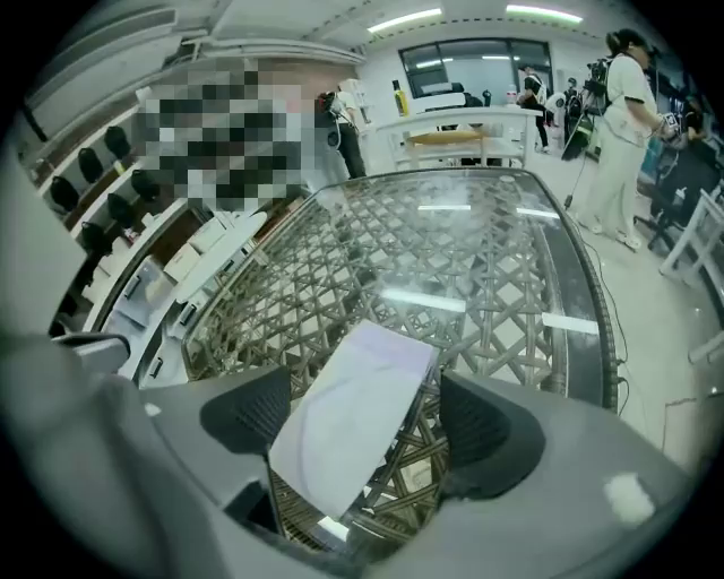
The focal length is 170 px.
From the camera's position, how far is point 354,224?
0.314 meters

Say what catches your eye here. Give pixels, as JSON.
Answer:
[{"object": "paper", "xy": [351, 424]}]

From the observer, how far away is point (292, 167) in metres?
1.494

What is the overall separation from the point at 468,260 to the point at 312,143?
2.326 meters

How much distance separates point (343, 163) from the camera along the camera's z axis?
2183 mm

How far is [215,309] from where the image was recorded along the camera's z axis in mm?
316

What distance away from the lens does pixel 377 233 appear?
0.270 meters

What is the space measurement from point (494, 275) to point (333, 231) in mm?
282

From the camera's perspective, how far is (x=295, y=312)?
0.725 feet

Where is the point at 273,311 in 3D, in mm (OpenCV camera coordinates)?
(-139, 36, 238)

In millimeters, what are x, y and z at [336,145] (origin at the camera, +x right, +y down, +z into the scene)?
(-310, -1551, 1526)

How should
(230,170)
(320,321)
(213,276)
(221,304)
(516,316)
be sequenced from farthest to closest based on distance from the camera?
1. (230,170)
2. (213,276)
3. (221,304)
4. (320,321)
5. (516,316)

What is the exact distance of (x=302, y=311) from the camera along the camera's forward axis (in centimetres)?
21.8

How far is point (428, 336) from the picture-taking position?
14.6cm

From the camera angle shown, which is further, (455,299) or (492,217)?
(492,217)

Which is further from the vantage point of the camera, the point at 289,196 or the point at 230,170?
the point at 289,196

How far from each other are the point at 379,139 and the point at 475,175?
3.545 m

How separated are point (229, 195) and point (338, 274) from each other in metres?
1.445
